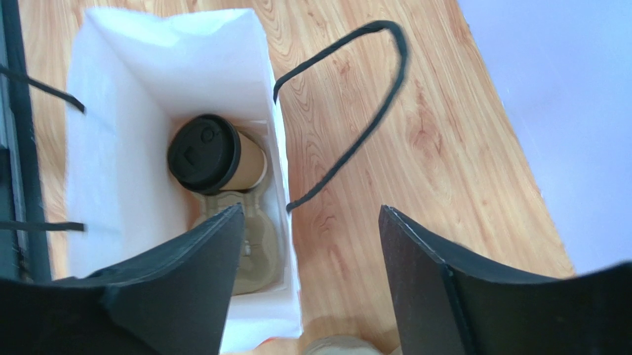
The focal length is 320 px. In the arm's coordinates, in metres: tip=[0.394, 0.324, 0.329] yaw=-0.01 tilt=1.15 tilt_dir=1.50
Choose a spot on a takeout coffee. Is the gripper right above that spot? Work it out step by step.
Takeout coffee: pixel (216, 159)
Spot straight below the gripper: (283, 245)
Gap right in the picture ≈ -0.077 m
Gap up in the picture ≈ 0.081 m
Picture right, in the arm's axes = (cos(yaw), sin(yaw)) = (cos(-0.01), sin(-0.01)) = (1.000, -0.010)
Picture up, in the arm's axes = (-sin(yaw), cos(yaw)) = (0.010, 1.000)
Move = gap right × picture right + gap up × picture up = -0.077 × (1.000, -0.010) + 0.081 × (0.010, 1.000) = (-0.076, 0.082) m
Target = tip + move = (0.394, 0.324) + (-0.076, 0.082) = (0.318, 0.406) m
Length of the move = √((-0.076)² + 0.082²) = 0.112 m
Lined up (within 0.02 m)? 0.112 ≥ 0.02, so no
